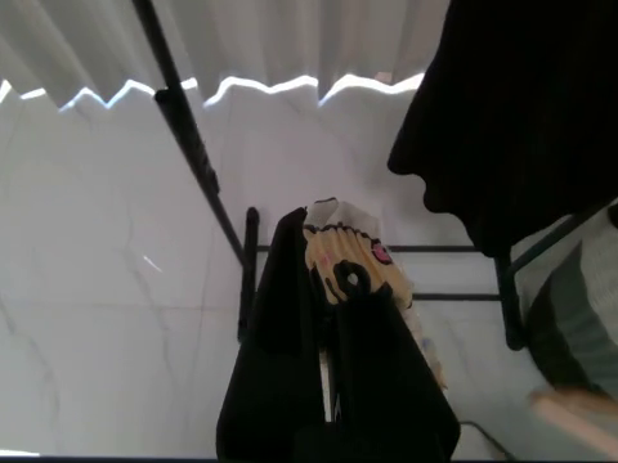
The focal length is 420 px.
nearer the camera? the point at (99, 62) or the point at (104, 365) point at (104, 365)
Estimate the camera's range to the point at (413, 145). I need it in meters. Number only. 0.80
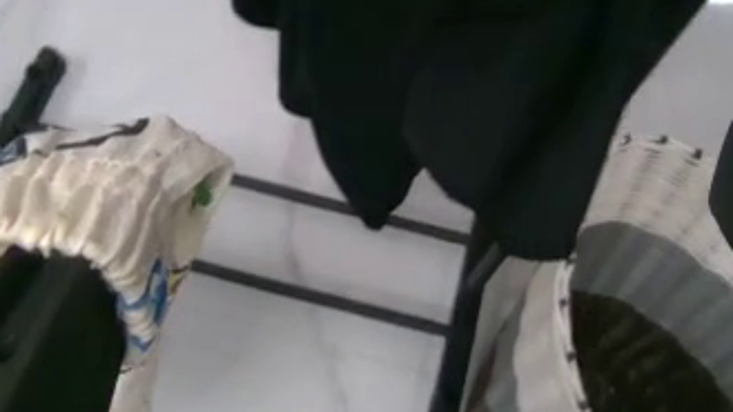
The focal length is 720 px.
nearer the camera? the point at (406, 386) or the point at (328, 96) point at (328, 96)
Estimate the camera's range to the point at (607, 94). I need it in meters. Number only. 0.31
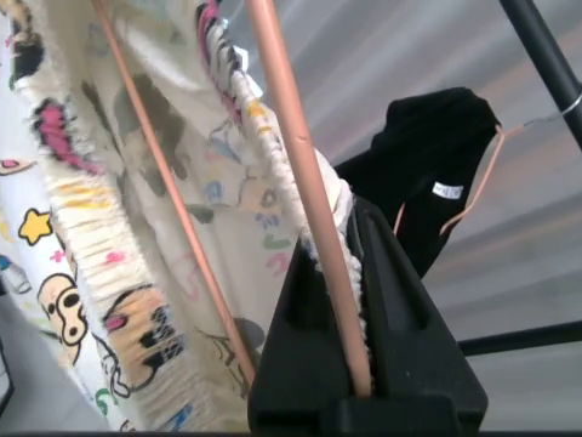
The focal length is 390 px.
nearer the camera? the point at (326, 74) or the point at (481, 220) point at (481, 220)
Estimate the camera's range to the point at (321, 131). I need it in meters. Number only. 1.49
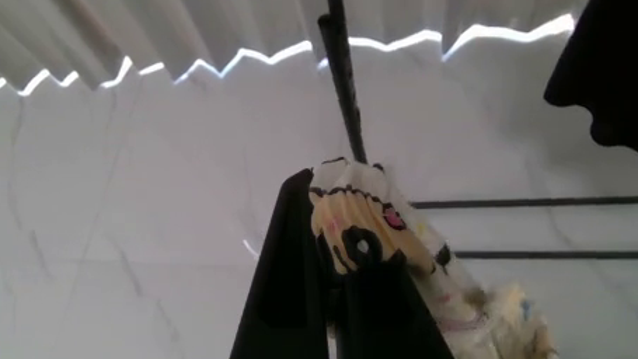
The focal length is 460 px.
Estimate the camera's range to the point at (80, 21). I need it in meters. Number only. 1.50
